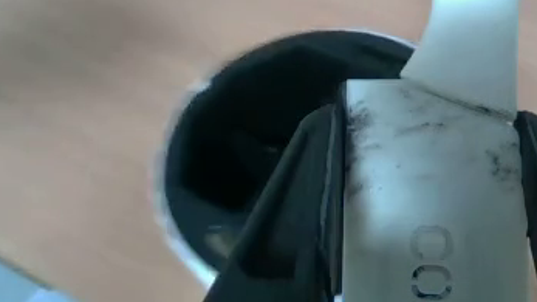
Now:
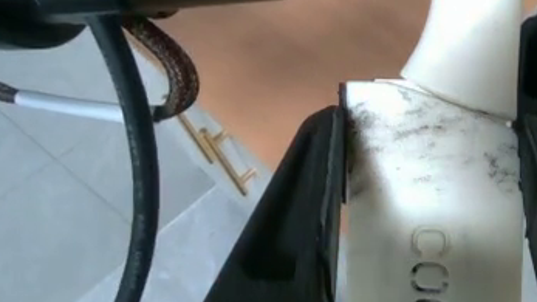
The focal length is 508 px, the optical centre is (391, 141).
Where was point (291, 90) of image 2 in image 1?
[52, 175]
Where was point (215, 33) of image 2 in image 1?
out of view
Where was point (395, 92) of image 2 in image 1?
moved
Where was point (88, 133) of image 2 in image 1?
out of view
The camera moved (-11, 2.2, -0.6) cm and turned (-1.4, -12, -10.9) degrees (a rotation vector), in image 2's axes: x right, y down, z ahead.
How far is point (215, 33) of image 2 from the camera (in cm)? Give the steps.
Same point in image 1: out of view, so can't triangulate
Depth by eye ≈ 61.6 cm
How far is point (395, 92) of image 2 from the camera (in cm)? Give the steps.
Same point in image 1: it moved, so can't triangulate
Depth by eye ≈ 13.6 cm
